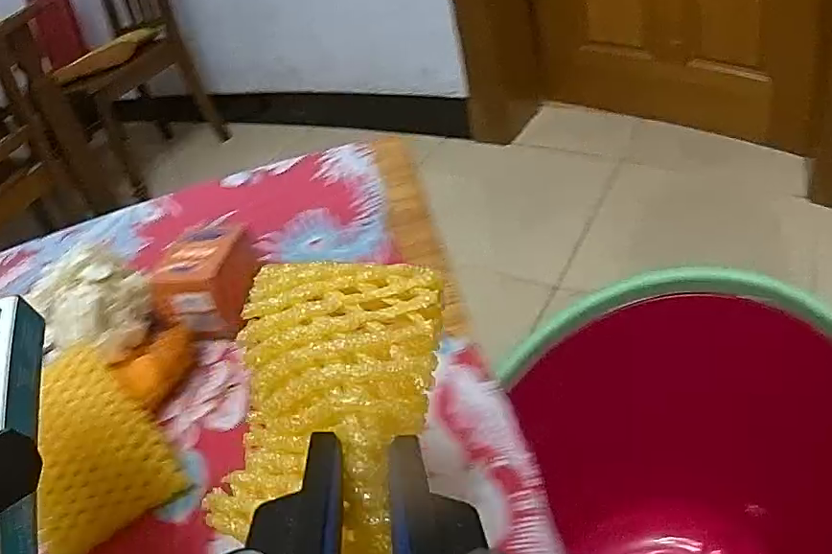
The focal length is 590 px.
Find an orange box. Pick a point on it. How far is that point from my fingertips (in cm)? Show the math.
Where the fingertips would meet: at (368, 463), depth ≈ 12.9 cm
Orange box: at (200, 286), depth ≈ 29.2 cm
Forward = object depth − fingertip depth = 29.2 − 12.9 = 16.3 cm
Right of the fingertips ≈ -8.4 cm
Down from the fingertips ≈ -4.4 cm
Distance = √(forward² + right² + down²) = √(16.3² + (-8.4)² + (-4.4)²) = 18.9 cm
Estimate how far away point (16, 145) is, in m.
1.101
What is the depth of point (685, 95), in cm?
130.4
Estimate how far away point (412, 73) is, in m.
1.528
